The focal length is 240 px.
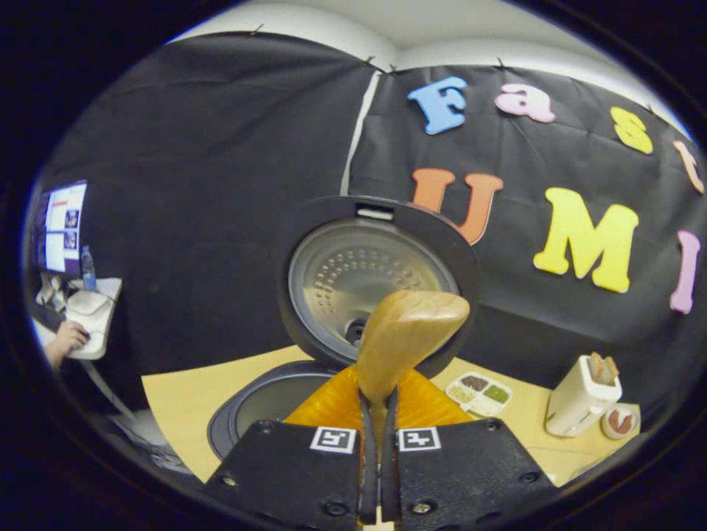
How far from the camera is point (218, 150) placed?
2.661 ft

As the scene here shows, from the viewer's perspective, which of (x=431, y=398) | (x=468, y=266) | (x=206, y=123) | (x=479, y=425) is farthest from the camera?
(x=206, y=123)

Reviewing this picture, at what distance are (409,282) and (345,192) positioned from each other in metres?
0.831

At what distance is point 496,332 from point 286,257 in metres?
0.700

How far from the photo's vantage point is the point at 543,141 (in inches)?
20.20

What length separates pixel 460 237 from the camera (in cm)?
18.3

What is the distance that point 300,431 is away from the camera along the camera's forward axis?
0.063 meters

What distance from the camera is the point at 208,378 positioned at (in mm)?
387

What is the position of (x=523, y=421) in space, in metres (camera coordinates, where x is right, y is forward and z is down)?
(0.388, 0.325, 0.418)

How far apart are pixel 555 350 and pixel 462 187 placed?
0.704 m

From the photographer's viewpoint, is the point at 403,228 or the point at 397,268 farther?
the point at 397,268

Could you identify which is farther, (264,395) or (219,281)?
(219,281)

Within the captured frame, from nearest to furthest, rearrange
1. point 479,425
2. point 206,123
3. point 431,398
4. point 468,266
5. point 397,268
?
point 479,425 → point 431,398 → point 468,266 → point 397,268 → point 206,123

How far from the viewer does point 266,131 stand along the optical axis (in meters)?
0.759

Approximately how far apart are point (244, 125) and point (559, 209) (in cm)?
126.8

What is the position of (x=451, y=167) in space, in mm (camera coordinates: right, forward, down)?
(346, 742, -407)

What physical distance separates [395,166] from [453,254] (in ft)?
2.640

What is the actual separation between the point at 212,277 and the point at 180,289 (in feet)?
0.550

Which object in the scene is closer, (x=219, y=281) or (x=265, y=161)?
(x=265, y=161)

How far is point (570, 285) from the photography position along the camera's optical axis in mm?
492

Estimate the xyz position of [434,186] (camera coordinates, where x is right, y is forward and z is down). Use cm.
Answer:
(28.7, 78.1, -32.9)

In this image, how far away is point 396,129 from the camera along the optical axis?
2.805 ft

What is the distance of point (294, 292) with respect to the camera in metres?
0.290
